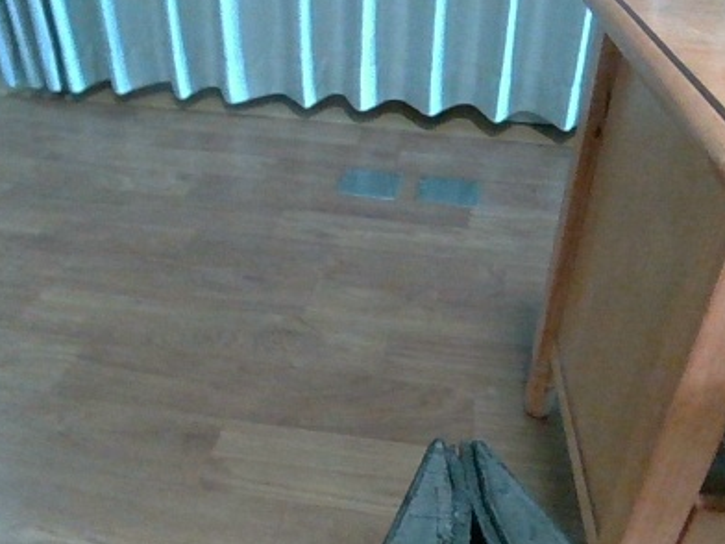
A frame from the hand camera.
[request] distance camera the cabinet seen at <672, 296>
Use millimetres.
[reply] I'd say 460 mm.
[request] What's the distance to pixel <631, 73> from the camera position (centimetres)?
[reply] It's roughly 61.6 cm from the lens.
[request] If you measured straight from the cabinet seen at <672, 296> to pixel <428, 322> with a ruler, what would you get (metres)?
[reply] It comes to 0.689 m.
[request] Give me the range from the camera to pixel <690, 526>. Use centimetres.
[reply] The camera is 48.4 cm from pixel <690, 526>.
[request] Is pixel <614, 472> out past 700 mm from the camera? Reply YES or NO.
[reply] NO
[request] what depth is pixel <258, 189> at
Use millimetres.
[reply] About 1546 mm from the camera.
